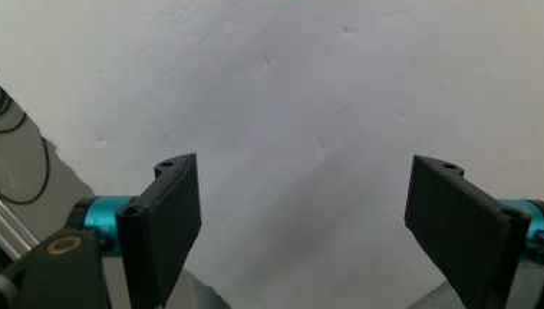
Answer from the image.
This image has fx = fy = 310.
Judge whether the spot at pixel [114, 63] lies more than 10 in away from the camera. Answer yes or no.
No.

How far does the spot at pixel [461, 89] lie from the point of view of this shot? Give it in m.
0.132

